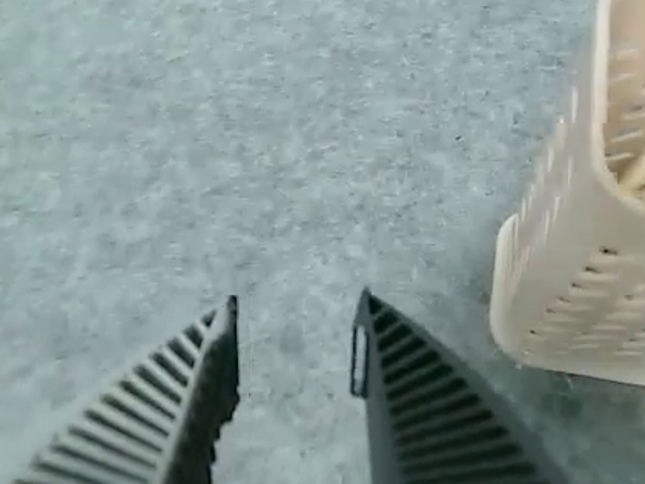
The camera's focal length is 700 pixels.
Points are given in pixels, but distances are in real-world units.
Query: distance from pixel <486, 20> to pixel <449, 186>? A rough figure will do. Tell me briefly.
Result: Roughly 90 mm in a straight line.
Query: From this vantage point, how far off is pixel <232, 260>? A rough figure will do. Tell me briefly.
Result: Maybe 310 mm.
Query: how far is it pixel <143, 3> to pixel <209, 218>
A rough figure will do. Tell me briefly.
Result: Just about 128 mm.
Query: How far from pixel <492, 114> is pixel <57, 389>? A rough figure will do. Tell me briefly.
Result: Around 236 mm, point to point.
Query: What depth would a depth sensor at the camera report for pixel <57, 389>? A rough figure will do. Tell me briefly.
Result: 304 mm.
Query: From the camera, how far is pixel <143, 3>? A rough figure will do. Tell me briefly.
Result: Roughly 355 mm.
